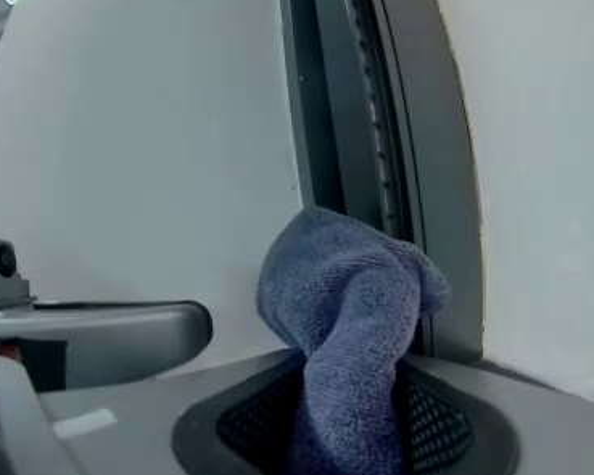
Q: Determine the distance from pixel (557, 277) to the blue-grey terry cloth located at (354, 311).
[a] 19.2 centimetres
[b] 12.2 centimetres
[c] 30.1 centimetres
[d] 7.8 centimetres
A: b
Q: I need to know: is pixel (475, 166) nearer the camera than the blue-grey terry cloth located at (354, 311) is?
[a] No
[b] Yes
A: a
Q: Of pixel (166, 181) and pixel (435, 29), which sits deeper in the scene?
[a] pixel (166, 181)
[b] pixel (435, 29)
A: a
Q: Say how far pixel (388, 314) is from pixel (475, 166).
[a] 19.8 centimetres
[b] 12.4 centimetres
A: b
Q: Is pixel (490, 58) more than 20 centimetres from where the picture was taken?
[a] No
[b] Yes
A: a
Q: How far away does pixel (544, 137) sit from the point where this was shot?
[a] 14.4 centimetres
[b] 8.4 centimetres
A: b
